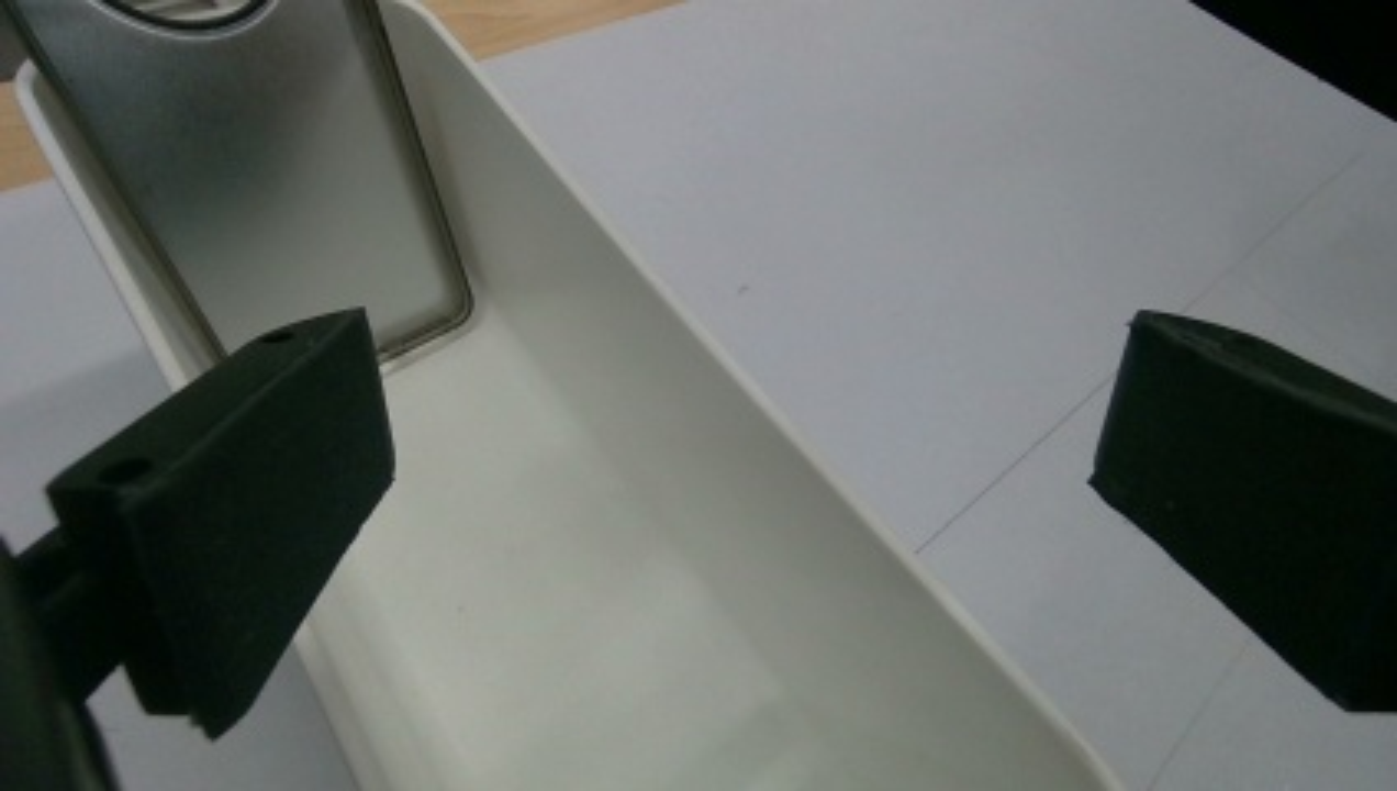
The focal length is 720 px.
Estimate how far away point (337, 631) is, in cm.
19.5
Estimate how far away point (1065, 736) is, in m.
0.120
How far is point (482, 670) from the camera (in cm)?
19.6
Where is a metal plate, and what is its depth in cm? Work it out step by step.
Location: (265, 182)
Endpoints: (122, 203), (407, 111)
Span in the image = √((407 - 122)² + (203 - 111)²) = 299 px
Real span ≈ 7.9 cm
Distance = focal length · real span / span in the image = 720 · 7.9 / 299 = 19.0 cm
